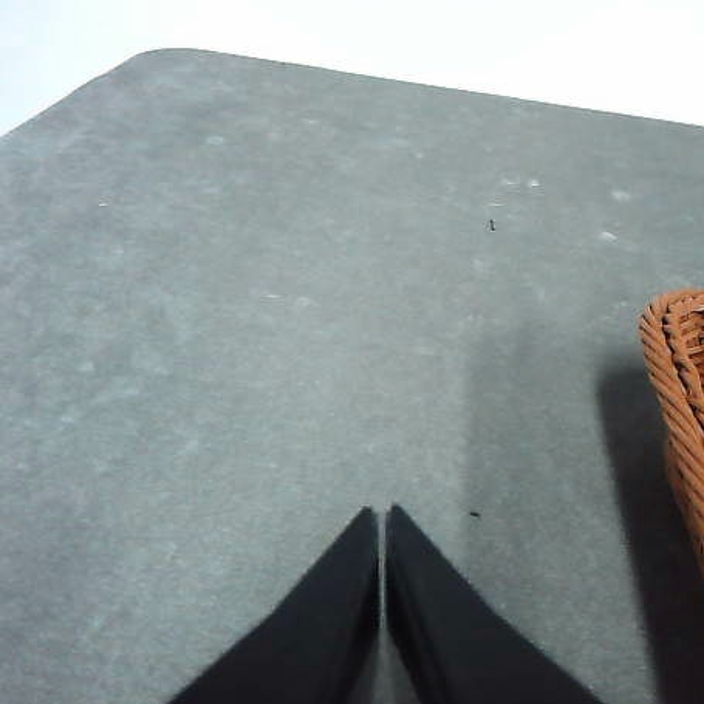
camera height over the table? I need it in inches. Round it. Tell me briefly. It's 8 inches up.
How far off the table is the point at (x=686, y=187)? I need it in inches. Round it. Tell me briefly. It's 0 inches up.
